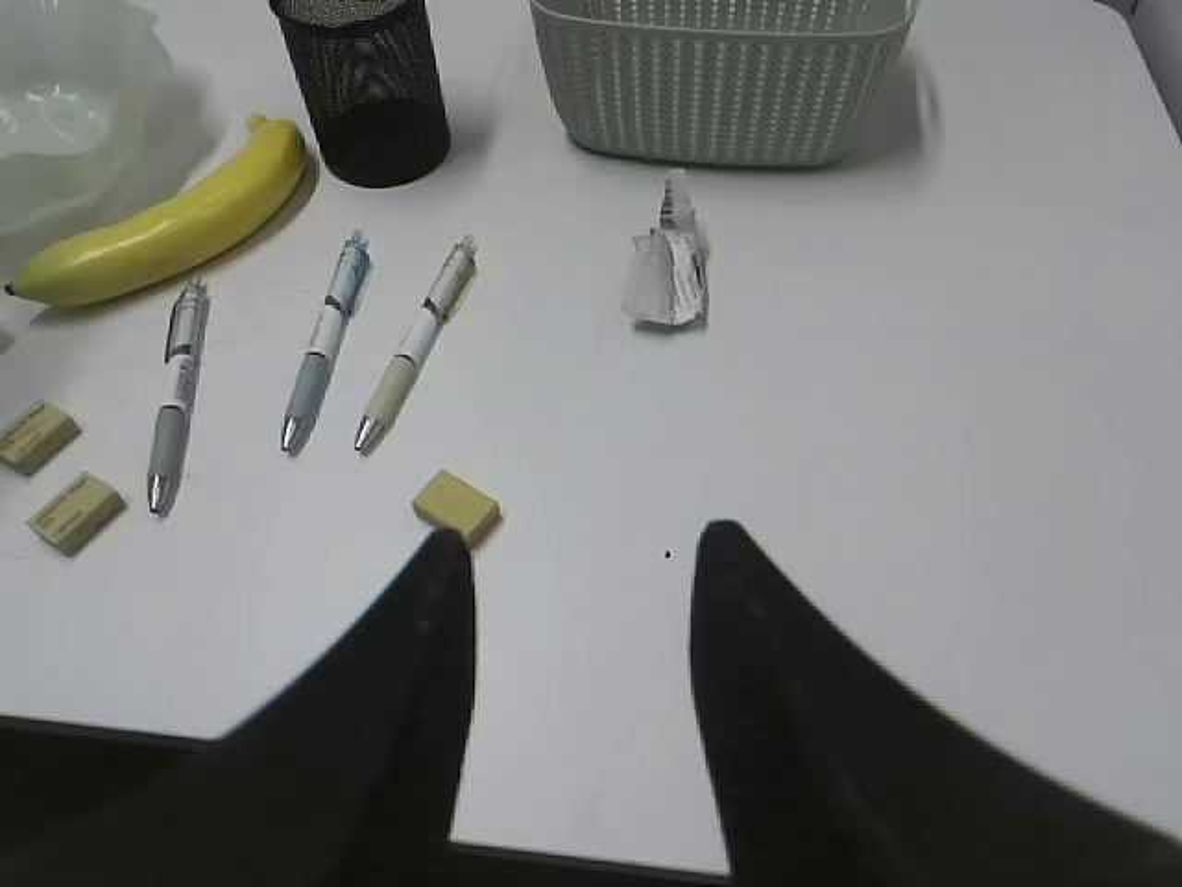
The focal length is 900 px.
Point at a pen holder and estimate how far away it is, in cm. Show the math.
Pixel: (361, 84)
Edges: (304, 99), (438, 73)
Span in the image = sqrt((438 - 304)**2 + (99 - 73)**2) = 136 px
Actual span ~ 7.5 cm
Depth = focal length * actual span / span in the image = 900 * 7.5 / 136 = 49.6 cm
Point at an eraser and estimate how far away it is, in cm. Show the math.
Pixel: (457, 507)
Edges: (423, 488), (492, 530)
Span in the image = sqrt((492 - 423)**2 + (530 - 488)**2) = 81 px
Actual span ~ 3.5 cm
Depth = focal length * actual span / span in the image = 900 * 3.5 / 81 = 38.9 cm
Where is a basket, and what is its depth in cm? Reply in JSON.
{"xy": [721, 76], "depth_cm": 47.3}
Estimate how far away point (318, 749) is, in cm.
7.0
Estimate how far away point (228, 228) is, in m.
0.487
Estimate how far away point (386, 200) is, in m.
0.523
